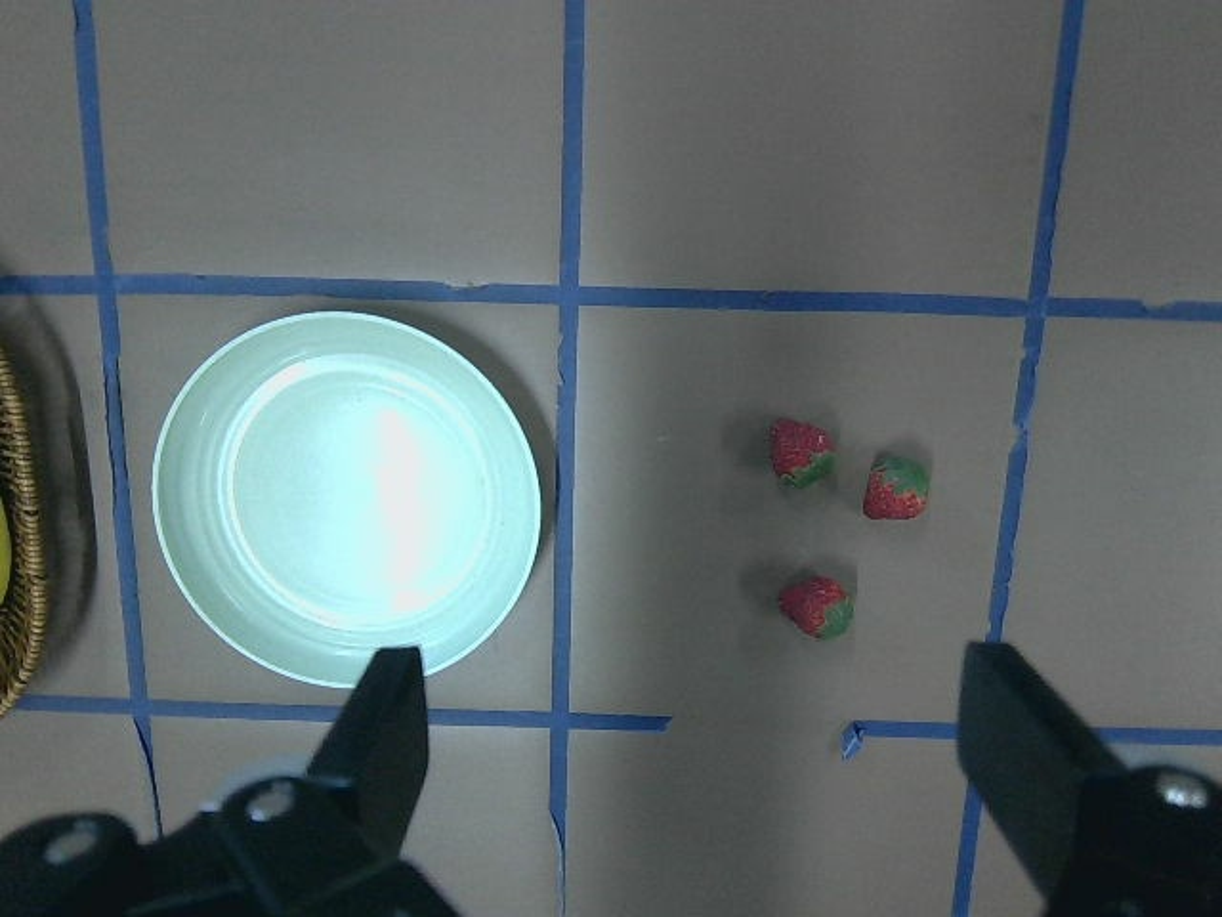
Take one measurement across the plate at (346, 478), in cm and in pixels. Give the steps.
True size ≈ 19.7 cm
Opposite edges: (157, 526), (533, 467)
Apparent size = √((533 − 157)² + (526 − 467)²) = 381 px
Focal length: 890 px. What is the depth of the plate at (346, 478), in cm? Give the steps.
Depth = focal length × true size ÷ apparent size = 890 × 19.7 ÷ 381 = 46.0 cm
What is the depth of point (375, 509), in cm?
47.4
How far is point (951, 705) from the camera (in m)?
0.499
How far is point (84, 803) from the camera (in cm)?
51.7
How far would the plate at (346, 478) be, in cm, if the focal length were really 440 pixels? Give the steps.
Depth = focal length × true size ÷ apparent size = 440 × 19.7 ÷ 381 = 22.8 cm
